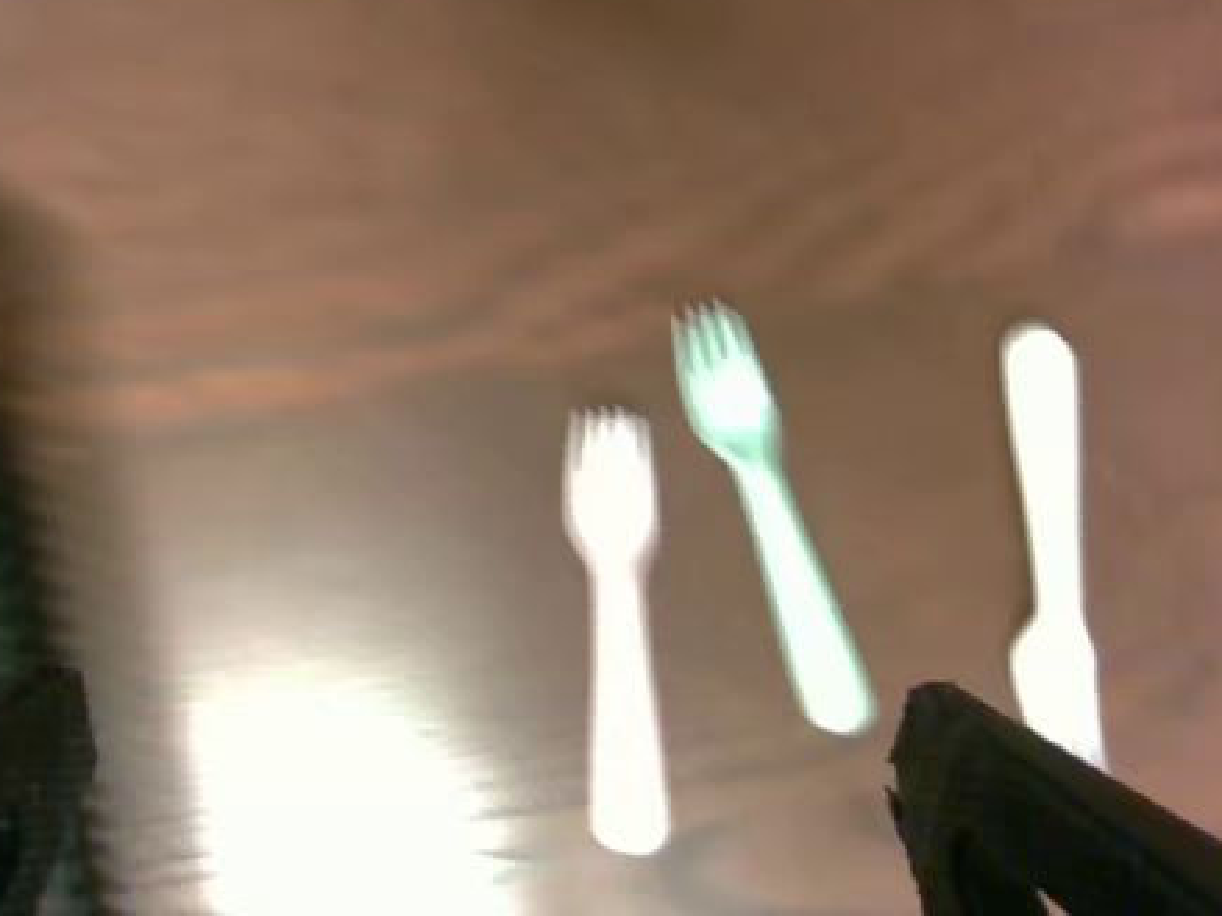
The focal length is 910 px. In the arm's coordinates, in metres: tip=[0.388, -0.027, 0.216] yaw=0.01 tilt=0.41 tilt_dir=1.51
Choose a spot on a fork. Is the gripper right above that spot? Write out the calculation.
Fork: pixel (725, 388)
Going straight down, the gripper lands at: (466, 495)
Gap right in the picture ≈ 0.090 m
Gap up in the picture ≈ 0.038 m
Picture right, in the arm's axes = (cos(yaw), sin(yaw)) = (cos(0.01), sin(0.01)) = (1.000, 0.010)
Picture up, in the arm's axes = (-sin(yaw), cos(yaw)) = (-0.010, 1.000)
Move = gap right × picture right + gap up × picture up = 0.090 × (1.000, 0.010) + 0.038 × (-0.010, 1.000) = (0.090, 0.039) m
New position = tip + move = (0.388, -0.027) + (0.090, 0.039) = (0.478, 0.012) m
Distance to move = √(0.090² + 0.039²) = 0.098 m
Lined up (within 0.02 m)? 0.098 ≥ 0.02, so no
